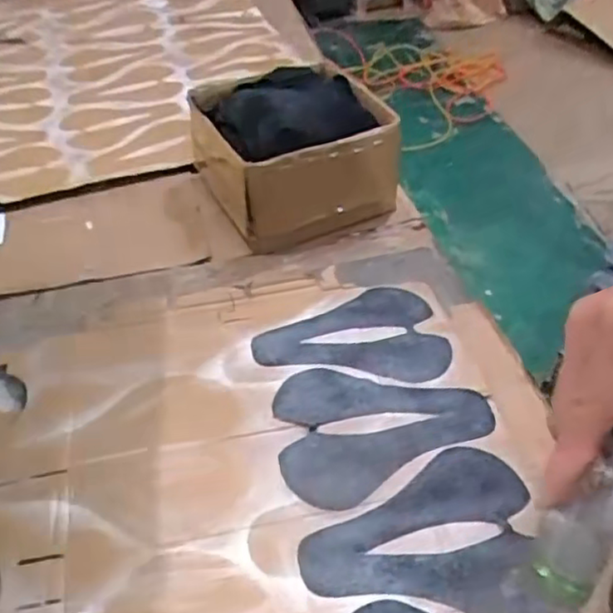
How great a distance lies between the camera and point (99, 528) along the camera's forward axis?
65.6 cm

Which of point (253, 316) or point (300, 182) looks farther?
point (300, 182)

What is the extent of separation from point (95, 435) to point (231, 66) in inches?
44.80

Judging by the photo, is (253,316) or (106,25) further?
(106,25)

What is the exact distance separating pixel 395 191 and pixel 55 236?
59.1 centimetres

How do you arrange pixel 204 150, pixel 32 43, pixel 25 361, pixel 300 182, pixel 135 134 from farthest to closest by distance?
pixel 32 43 → pixel 135 134 → pixel 204 150 → pixel 300 182 → pixel 25 361

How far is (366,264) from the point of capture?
102.0cm

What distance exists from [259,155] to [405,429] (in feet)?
1.56

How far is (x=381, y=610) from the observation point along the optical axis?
1.897 ft

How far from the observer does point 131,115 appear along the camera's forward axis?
4.896ft

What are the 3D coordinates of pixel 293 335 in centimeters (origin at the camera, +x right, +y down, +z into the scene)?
(-1.7, 3.9, 86.2)

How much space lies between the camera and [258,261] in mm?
1047

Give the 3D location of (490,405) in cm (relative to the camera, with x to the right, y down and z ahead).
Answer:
(21.5, 11.6, 75.6)

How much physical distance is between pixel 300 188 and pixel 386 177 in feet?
0.52

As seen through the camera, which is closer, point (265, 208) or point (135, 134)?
point (265, 208)

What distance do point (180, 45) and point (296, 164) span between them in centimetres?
90.1

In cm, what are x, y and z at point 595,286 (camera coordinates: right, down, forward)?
(77.8, -5.4, 175.2)

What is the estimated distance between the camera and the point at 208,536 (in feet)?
2.10

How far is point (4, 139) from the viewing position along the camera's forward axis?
4.619 ft

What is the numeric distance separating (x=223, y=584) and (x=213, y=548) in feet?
0.13

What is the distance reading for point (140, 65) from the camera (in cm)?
168.9

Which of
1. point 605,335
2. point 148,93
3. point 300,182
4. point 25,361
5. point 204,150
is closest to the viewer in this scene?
point 605,335

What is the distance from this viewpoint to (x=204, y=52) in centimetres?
169.9
